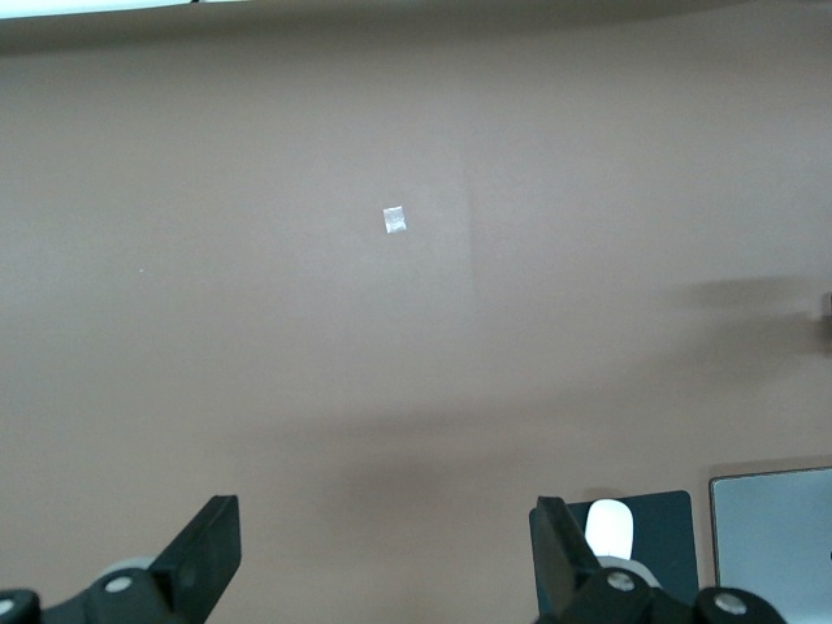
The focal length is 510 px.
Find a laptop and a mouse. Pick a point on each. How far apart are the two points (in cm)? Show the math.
Laptop: at (774, 545), depth ≈ 63.8 cm
Mouse: at (607, 523), depth ≈ 63.1 cm
Offset in the image plane ≈ 21.8 cm
Depth offset = 63.8 - 63.1 = 0.7 cm
Distance = √(offset in the image plane² + depth offset²) = √(21.8² + 0.7²) = 21.8 cm
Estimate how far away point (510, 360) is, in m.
0.63
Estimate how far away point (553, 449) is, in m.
0.64
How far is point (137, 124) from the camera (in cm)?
61.6
